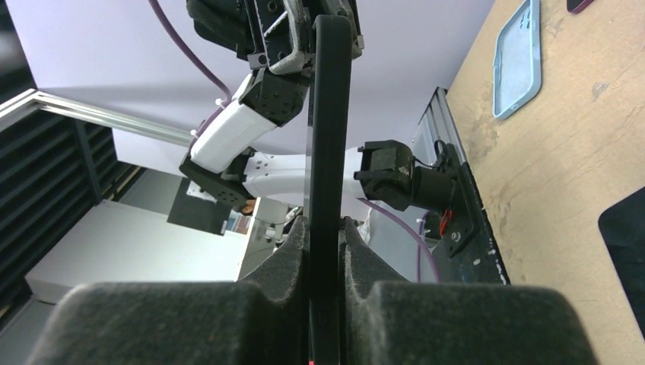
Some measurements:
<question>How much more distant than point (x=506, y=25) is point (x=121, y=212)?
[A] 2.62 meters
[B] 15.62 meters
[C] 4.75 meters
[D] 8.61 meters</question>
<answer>[A] 2.62 meters</answer>
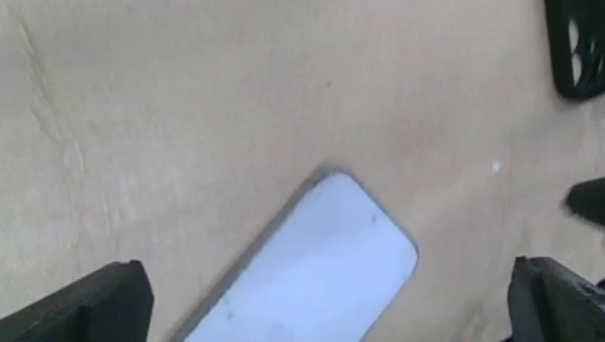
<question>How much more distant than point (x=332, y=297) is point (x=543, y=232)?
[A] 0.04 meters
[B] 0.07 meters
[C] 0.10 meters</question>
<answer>[B] 0.07 meters</answer>
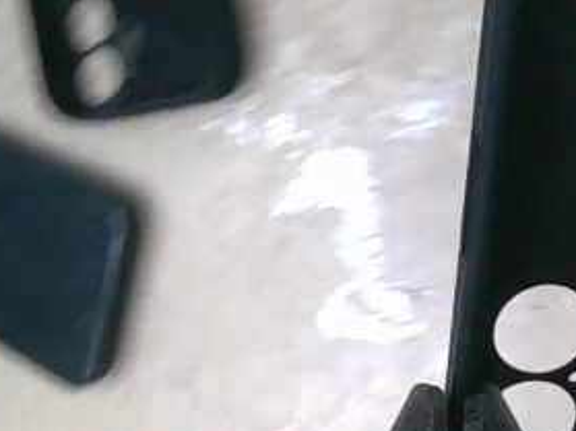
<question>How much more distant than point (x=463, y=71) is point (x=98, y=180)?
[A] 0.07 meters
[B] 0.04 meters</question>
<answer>[A] 0.07 meters</answer>
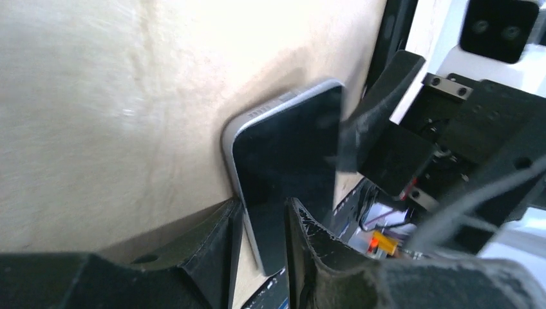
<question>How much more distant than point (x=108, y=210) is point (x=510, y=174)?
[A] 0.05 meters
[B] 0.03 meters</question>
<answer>[A] 0.05 meters</answer>
